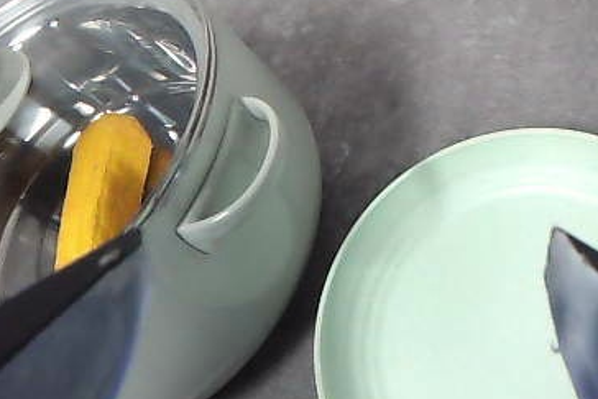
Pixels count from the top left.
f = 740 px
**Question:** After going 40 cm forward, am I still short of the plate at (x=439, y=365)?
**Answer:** No

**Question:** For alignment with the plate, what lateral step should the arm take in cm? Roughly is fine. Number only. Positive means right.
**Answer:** 4

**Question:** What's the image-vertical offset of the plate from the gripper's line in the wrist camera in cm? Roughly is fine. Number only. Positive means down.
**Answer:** 18

